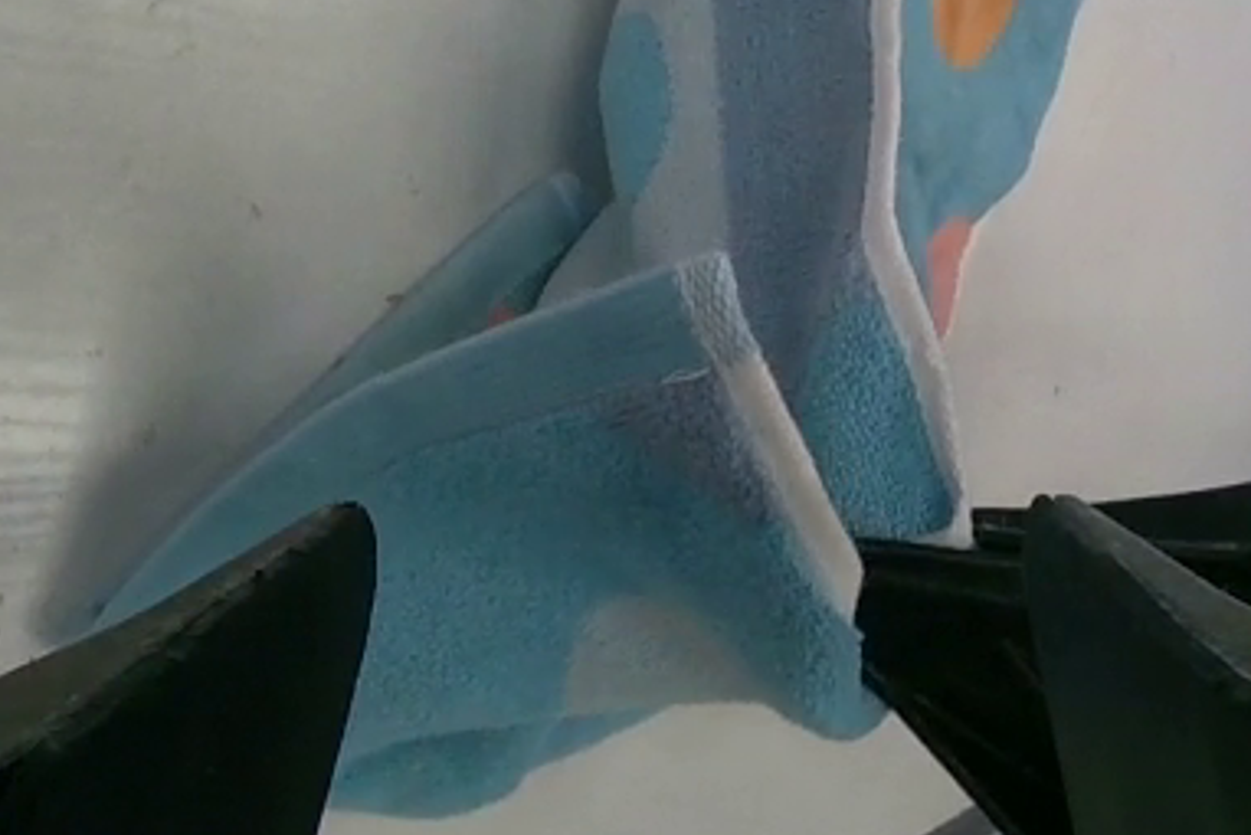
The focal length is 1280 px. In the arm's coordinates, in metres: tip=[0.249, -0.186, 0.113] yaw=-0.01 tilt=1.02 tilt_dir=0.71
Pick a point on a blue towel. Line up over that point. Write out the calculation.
Blue towel: pixel (623, 440)
Going straight down, the gripper lands at: (360, 398)
Offset right in the picture ~ 0.014 m
Offset up in the picture ~ -0.001 m
Picture right, in the arm's axes = (cos(yaw), sin(yaw)) = (cos(-0.01), sin(-0.01)) = (1.000, -0.010)
Picture up, in the arm's axes = (-sin(yaw), cos(yaw)) = (0.010, 1.000)
Move = offset right * picture right + offset up * picture up = 0.014 * (1.000, -0.010) + (-0.001) * (0.010, 1.000) = (0.014, -0.001) m
Goal = tip + move = (0.249, -0.186) + (0.014, -0.001) = (0.263, -0.187) m
Length of the move = sqrt(0.014**2 + (-0.001)**2) = 0.014 m
Lined up to begin with (within 0.02 m)? 0.014 < 0.02, so yes
